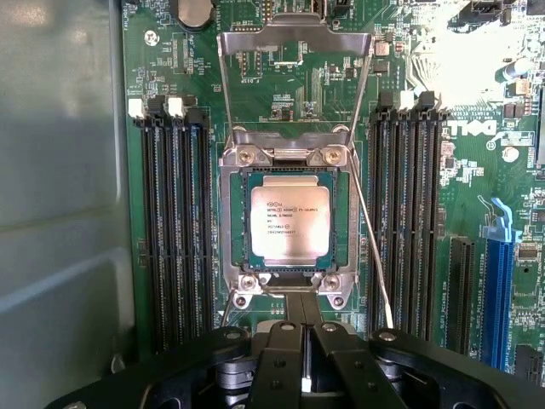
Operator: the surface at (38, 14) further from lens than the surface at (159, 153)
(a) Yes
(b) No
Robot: b
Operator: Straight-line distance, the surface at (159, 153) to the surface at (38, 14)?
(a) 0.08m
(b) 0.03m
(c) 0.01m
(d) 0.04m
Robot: a
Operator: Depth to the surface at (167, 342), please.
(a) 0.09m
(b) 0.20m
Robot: b
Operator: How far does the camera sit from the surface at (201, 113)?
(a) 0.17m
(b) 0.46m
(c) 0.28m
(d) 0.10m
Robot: a
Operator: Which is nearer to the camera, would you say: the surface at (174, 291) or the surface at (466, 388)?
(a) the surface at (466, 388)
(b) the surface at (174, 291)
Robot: a
